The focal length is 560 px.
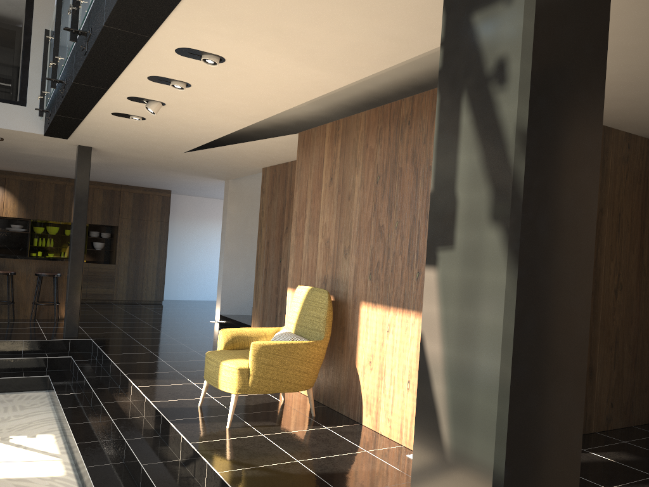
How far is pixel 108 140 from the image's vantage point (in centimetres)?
732

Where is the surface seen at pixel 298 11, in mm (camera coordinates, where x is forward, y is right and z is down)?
(3034, -142, -1292)

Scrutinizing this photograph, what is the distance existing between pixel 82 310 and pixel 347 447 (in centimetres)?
843

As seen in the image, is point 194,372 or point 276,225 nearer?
point 194,372

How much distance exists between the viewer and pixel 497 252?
0.75 meters

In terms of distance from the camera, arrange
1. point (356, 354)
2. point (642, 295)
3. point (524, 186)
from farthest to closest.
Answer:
point (642, 295), point (356, 354), point (524, 186)

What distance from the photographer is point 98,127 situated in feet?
21.3

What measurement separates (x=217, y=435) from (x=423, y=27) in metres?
3.13

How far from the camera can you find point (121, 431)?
15.3 feet

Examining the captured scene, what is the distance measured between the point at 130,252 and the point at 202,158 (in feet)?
18.2

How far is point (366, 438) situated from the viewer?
436 cm

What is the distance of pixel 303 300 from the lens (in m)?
5.13

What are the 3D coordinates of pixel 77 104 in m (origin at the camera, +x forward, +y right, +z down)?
(5.43, -2.38, -1.41)

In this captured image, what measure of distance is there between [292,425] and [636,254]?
137 inches

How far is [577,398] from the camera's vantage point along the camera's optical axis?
0.81 metres

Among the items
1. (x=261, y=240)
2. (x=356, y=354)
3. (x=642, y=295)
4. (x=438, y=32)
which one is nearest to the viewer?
(x=438, y=32)

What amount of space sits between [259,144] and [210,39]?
131 inches

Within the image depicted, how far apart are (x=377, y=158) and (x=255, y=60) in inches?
54.8

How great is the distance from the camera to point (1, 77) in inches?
1036

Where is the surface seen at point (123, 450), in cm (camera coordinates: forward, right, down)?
(452, -162, 160)

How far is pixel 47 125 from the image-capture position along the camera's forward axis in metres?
6.81

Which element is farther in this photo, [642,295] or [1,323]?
[1,323]

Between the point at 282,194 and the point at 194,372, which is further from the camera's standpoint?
the point at 282,194
